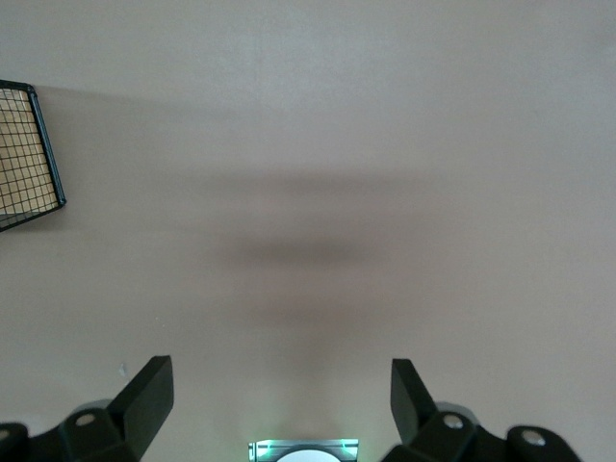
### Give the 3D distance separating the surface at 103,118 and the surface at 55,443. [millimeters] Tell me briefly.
Straight-line distance, the surface at 103,118 to the surface at 55,443: 476mm.

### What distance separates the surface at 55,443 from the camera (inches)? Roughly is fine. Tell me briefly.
In camera coordinates, the surface at 55,443 has a depth of 4in.

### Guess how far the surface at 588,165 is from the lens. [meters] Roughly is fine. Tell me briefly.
The surface at 588,165 has a depth from the camera of 0.53m.

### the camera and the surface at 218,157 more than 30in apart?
no

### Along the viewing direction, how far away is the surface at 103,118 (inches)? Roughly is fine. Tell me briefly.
Seen from the camera, the surface at 103,118 lies at a depth of 19in.

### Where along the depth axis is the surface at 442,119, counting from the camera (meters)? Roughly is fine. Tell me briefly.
The distance from the camera to the surface at 442,119 is 0.50m.

